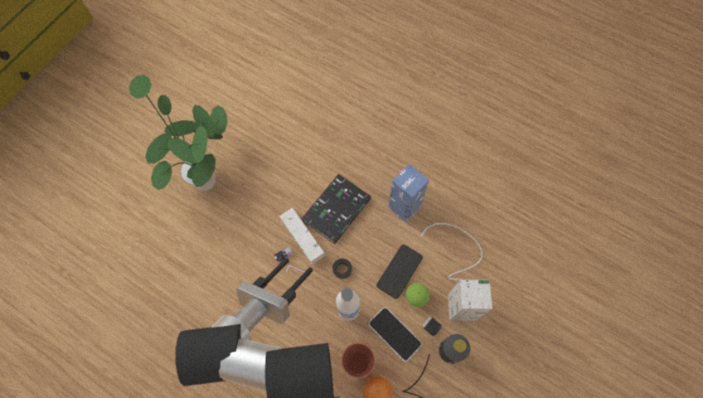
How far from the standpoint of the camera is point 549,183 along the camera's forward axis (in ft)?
5.296

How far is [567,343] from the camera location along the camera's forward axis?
4.724ft

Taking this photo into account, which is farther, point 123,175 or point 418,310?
point 123,175

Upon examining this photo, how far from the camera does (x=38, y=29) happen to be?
1691 mm

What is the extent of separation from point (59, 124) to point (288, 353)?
4.069 ft

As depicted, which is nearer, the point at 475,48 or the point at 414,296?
the point at 414,296

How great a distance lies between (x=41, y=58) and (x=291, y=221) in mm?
1039

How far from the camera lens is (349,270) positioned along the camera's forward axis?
1502 mm

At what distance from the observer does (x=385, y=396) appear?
1333 millimetres

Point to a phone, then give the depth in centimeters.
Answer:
(395, 334), 144.6 centimeters

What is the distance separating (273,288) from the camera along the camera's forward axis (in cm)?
150.6

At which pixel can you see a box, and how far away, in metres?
(469,300), 1.294 metres

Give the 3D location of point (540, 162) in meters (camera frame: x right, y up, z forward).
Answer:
(0.593, 0.116, 1.641)

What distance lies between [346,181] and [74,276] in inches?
33.16

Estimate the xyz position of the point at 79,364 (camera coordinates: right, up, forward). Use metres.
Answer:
(-0.746, -0.453, 1.435)

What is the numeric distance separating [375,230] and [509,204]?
41.4 centimetres

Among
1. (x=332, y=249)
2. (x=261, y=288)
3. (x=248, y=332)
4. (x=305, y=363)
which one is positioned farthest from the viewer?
(x=332, y=249)

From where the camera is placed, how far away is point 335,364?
142.7 cm

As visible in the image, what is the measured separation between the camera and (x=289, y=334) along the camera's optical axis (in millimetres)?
1458
